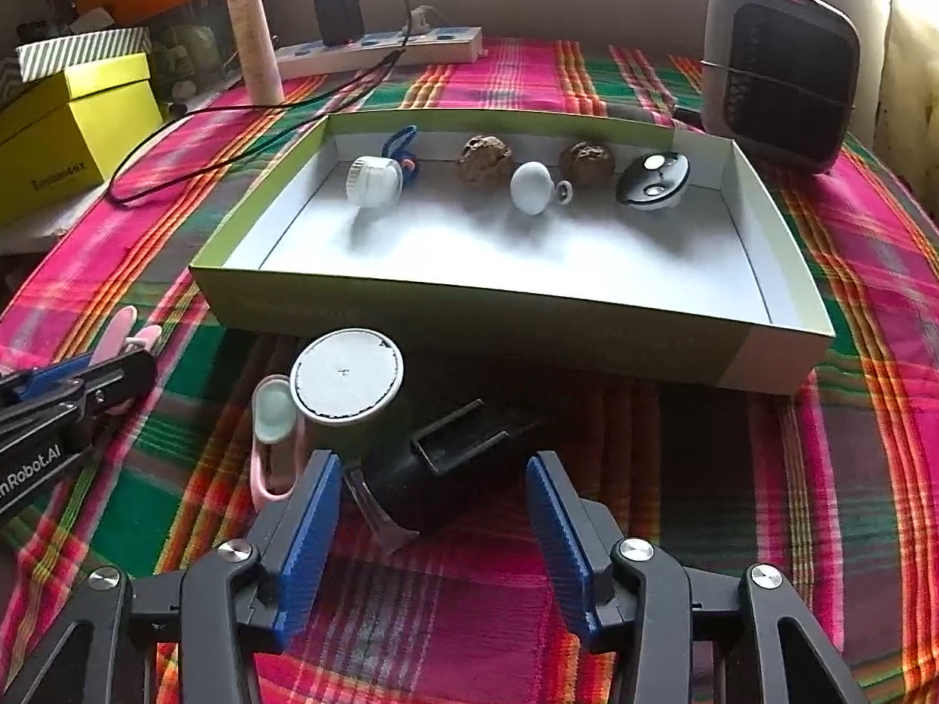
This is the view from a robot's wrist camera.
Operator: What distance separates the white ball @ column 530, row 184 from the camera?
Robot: About 201mm.
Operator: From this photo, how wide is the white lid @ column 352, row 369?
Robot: About 33mm.
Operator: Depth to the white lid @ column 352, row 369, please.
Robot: About 131mm.
